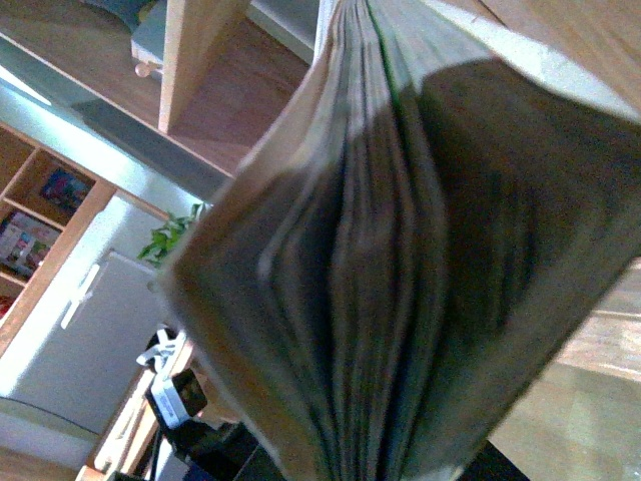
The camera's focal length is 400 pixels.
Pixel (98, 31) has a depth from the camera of 70.4 cm.
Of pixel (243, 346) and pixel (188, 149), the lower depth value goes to pixel (243, 346).
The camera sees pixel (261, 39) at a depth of 85.0 cm.
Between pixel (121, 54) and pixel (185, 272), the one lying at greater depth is pixel (121, 54).
